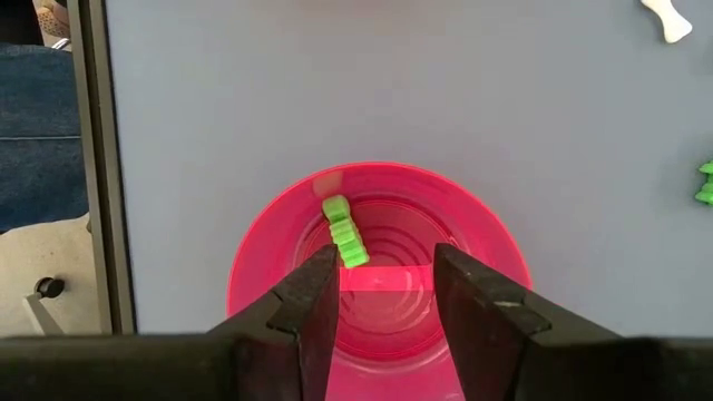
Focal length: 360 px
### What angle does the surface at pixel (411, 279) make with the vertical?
approx. 89 deg

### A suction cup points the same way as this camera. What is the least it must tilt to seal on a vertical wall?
approx. 81 deg

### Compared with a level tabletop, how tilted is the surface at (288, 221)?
approx. 69 deg

